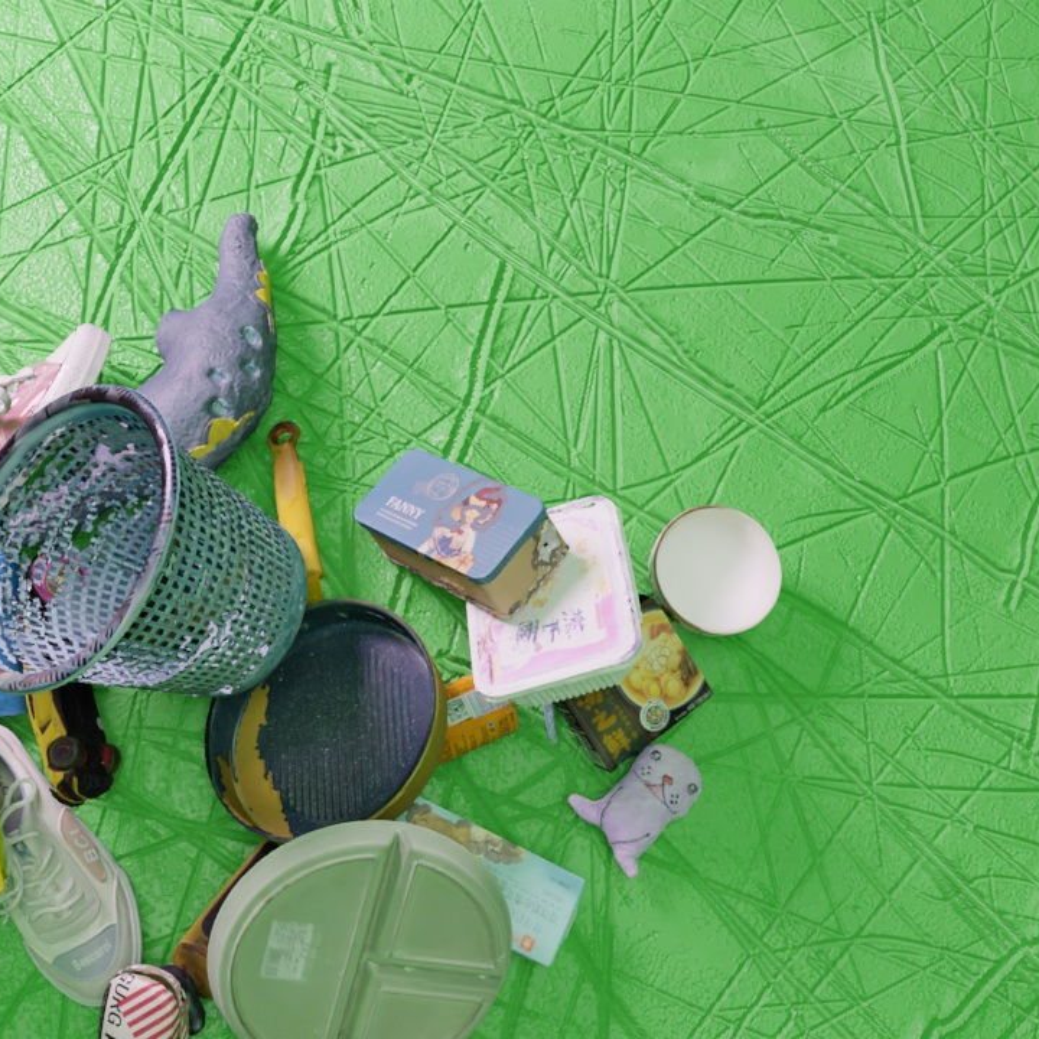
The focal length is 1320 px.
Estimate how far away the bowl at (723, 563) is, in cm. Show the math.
Endpoints: (650, 571), (782, 571)
Actual span ≈ 11.4 cm
Span in the image = 782 - 650 = 132 px
Depth = focal length * actual span / span in the image = 1320 * 11.4 / 132 = 114.0 cm
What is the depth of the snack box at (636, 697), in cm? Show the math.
Endpoints: (571, 733), (684, 643)
Actual span ≈ 12.1 cm
Span in the image = sqrt((684 - 571)^2 + (733 - 643)^2) = 144 px
Depth = focal length * actual span / span in the image = 1320 * 12.1 / 144 = 110.9 cm
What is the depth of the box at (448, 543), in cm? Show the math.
Endpoints: (377, 482), (552, 574)
Actual span ≈ 16.1 cm
Span in the image = sqrt((552 - 377)^2 + (574 - 482)^2) = 198 px
Depth = focal length * actual span / span in the image = 1320 * 16.1 / 198 = 107.3 cm
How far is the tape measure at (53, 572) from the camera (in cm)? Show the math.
Endpoints: (30, 590), (87, 570)
Actual span ≈ 4.9 cm
Span in the image = sqrt((87 - 30)^2 + (590 - 570)^2) = 60 px
Depth = focal length * actual span / span in the image = 1320 * 4.9 / 60 = 107.8 cm
